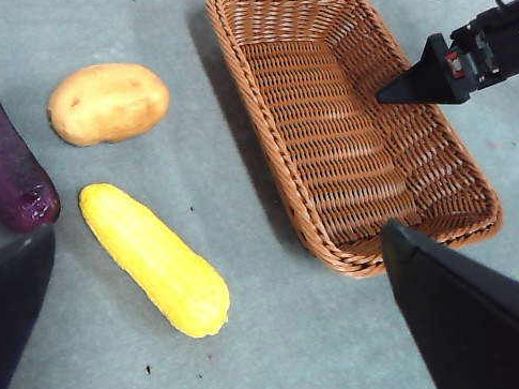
**Which side edge of the frame is the eggplant farthest from: right or left?**
right

**To grab the eggplant, should the gripper move toward the right or left side of the image?**
left

**Splitting the image down the middle, would the left piece hold more or less of the potato than the right piece?**
more

